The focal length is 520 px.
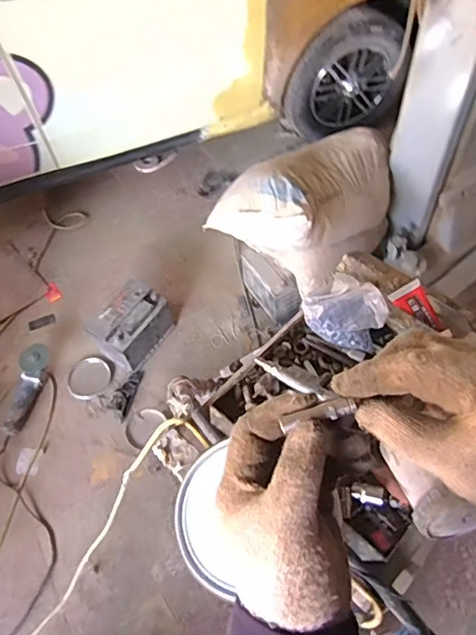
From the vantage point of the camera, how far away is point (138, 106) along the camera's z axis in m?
1.857

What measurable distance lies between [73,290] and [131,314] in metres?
0.459

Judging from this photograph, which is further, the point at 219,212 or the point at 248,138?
the point at 248,138

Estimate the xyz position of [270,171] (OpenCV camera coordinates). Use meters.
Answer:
(0.093, -0.415, 1.482)

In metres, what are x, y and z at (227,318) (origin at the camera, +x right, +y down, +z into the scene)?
(-0.036, 0.002, 1.851)

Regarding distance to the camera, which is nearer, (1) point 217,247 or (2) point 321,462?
(2) point 321,462

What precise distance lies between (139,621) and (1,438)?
728 mm

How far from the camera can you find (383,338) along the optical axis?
0.808m

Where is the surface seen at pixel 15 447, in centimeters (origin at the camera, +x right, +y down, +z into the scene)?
(-71.0, 41.5, 166.8)

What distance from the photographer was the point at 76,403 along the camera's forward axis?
1721mm

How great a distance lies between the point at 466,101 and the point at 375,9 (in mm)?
811

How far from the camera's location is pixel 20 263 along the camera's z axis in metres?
2.126

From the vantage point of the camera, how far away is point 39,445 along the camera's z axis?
1.668m

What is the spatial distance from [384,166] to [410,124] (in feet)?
0.481

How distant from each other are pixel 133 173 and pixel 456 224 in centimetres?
131.7

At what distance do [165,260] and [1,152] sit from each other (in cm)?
68.1

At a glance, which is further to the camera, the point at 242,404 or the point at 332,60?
the point at 332,60

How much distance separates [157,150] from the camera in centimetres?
208.3

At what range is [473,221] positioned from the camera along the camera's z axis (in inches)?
64.80

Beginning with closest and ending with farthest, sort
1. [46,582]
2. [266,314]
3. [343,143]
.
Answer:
1. [46,582]
2. [343,143]
3. [266,314]

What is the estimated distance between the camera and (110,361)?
1774 millimetres

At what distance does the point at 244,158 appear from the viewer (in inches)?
88.01

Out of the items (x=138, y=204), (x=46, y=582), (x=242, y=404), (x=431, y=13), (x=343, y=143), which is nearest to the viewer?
(x=242, y=404)
